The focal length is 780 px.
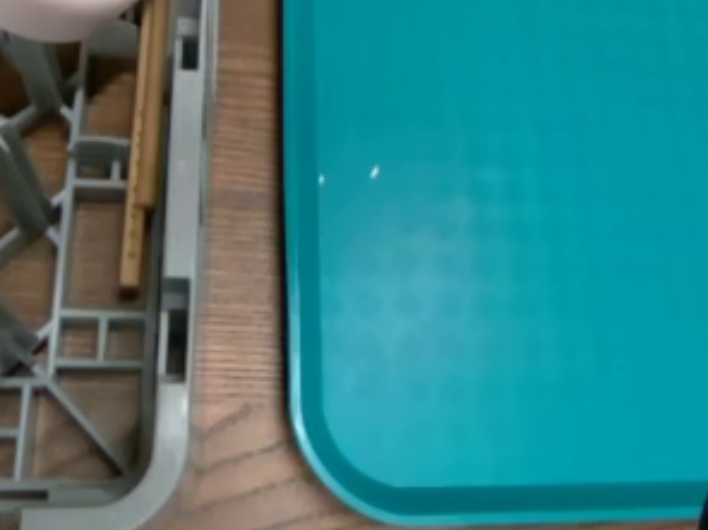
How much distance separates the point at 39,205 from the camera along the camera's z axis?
0.921 feet

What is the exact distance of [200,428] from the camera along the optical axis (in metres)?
0.31

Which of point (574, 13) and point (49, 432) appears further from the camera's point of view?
point (574, 13)

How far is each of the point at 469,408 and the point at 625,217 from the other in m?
0.12

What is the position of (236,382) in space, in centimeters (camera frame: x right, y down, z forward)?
(-4.8, 4.7, 31.5)

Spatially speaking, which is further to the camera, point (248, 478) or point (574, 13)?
point (574, 13)

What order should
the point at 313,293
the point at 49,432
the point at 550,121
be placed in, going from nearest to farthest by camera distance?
the point at 49,432, the point at 313,293, the point at 550,121

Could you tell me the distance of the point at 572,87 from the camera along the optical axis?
38.3 cm

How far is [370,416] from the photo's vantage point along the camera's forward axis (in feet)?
1.05

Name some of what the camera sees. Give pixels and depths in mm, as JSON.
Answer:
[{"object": "chopsticks", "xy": [142, 109], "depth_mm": 310}, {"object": "rack", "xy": [162, 444], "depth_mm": 206}]

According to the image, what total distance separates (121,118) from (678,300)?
263 mm

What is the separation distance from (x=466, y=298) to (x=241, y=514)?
129 millimetres

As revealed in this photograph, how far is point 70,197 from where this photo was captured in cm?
30.4

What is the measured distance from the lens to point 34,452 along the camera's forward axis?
0.946 ft

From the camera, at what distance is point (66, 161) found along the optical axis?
12.57 inches

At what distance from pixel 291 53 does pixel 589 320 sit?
178 millimetres

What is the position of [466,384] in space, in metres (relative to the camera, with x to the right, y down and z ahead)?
(0.047, 0.050, 0.332)

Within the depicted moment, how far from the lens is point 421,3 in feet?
1.24
